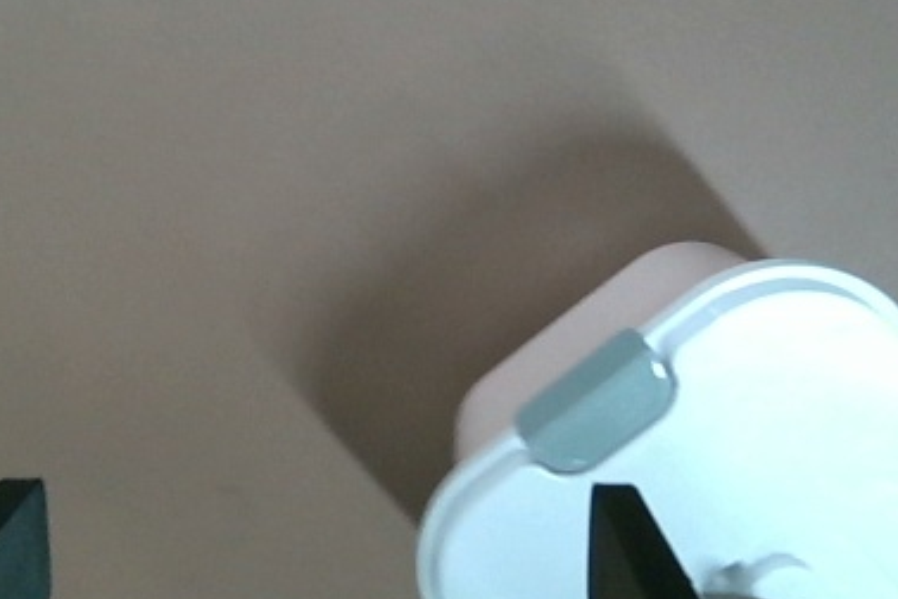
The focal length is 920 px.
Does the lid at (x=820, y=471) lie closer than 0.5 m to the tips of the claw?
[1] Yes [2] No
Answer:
[1]
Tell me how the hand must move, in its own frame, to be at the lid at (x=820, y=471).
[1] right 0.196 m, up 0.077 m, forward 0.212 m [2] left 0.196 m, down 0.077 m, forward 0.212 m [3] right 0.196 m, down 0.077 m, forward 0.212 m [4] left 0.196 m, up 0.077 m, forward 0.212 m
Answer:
[3]
